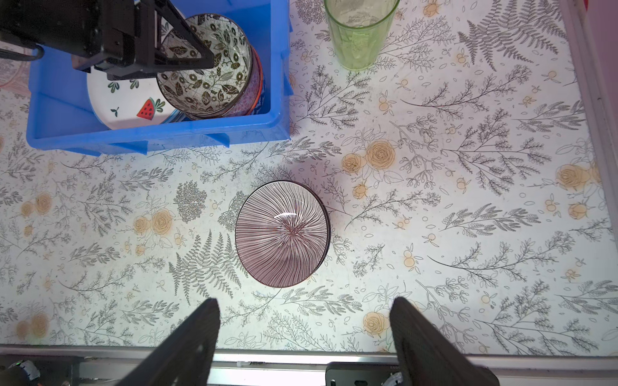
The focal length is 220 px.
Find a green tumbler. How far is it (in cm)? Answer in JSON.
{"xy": [359, 33], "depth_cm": 23.8}
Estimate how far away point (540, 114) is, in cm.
27.5
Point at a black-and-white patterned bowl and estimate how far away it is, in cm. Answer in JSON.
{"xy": [214, 77], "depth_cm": 30.3}
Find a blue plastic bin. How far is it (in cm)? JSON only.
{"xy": [151, 137], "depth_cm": 26.5}
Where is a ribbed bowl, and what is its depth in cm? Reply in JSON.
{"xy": [282, 233], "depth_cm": 29.6}
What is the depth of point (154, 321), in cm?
34.4
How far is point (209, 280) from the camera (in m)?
0.334
